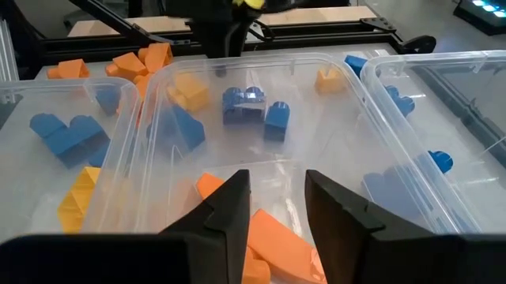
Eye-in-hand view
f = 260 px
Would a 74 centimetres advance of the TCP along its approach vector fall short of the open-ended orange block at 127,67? no
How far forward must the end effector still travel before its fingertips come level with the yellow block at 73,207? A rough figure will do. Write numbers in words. thirteen centimetres
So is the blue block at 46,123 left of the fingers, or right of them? left
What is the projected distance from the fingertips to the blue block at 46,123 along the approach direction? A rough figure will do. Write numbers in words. nineteen centimetres
